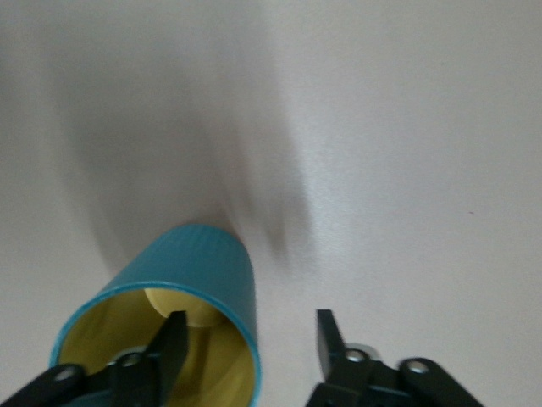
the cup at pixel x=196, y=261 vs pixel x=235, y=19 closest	The cup at pixel x=196, y=261
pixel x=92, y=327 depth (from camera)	5.7 inches
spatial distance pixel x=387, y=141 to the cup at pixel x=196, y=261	5.3 inches
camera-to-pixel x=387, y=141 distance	7.9 inches
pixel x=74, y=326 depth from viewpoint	5.0 inches
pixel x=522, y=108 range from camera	7.9 inches
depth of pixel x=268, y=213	8.1 inches
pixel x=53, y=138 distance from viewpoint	7.5 inches
